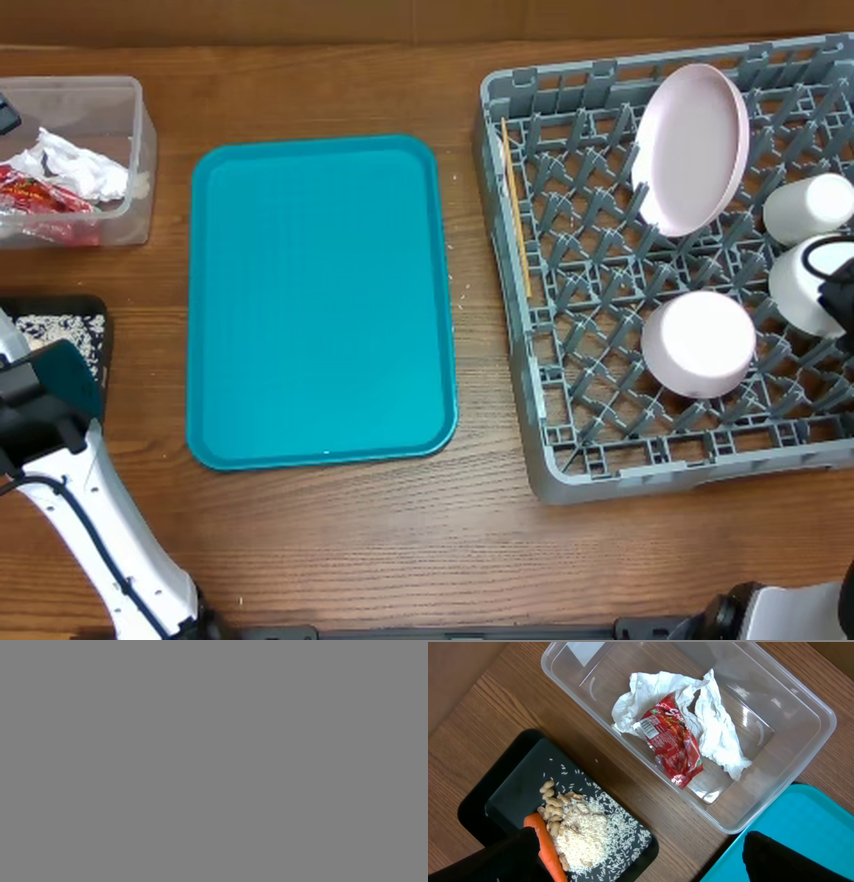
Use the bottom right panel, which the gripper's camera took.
- Please report the distance between the lens and the red wrapper at [673, 744]. Report lengths in inches.
- ~12.4 inches
- Find the real distance, not the image one, between the red wrapper at [673, 744] and the point at [726, 834]. Report lengths in inches.
- ~6.7 inches
- what is distance of the point at [546, 720] to the camera
Report lengths in inches.
- ~14.0 inches
- Can you tell how far the point at [582, 817] is from the camera in inches?
- ~13.5 inches
